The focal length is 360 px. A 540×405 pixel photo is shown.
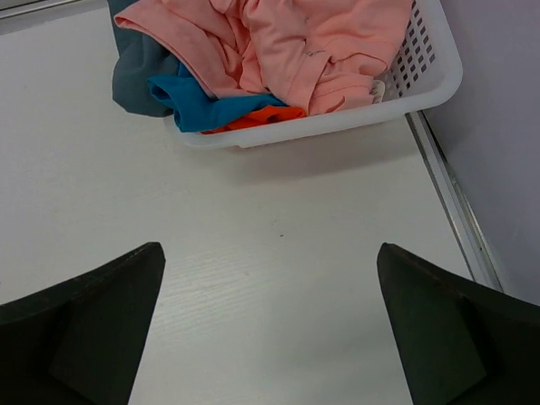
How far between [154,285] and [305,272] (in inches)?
9.61

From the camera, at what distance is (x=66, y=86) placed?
1.455ft

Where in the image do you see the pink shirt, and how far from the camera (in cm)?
(290, 29), 31.4 cm

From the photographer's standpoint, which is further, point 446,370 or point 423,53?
point 423,53

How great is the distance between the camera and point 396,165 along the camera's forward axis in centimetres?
39.4

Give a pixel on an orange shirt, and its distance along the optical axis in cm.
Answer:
(263, 118), 31.2 cm

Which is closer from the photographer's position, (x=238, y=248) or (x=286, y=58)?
(x=286, y=58)

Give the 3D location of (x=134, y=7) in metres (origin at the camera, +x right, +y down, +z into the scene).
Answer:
(-0.113, -0.162, 0.293)

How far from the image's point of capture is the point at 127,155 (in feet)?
1.353

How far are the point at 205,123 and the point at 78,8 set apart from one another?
0.351 meters

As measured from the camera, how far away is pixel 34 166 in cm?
41.3

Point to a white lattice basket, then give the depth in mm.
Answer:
(436, 74), 330 mm

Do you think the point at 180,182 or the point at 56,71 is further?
the point at 56,71

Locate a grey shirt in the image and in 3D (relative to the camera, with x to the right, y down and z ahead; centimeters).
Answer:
(132, 74), at (-10.9, -10.1, 28.0)

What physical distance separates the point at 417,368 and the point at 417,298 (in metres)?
0.021

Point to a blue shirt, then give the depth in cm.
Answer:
(204,106), 29.4 cm

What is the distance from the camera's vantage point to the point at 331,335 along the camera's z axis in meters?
0.347

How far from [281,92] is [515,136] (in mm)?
215

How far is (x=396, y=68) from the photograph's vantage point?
1.242ft

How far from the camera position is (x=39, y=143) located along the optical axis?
1.383 ft

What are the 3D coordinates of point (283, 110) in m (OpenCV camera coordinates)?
(0.012, -0.082, 0.316)

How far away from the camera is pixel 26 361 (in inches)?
2.68
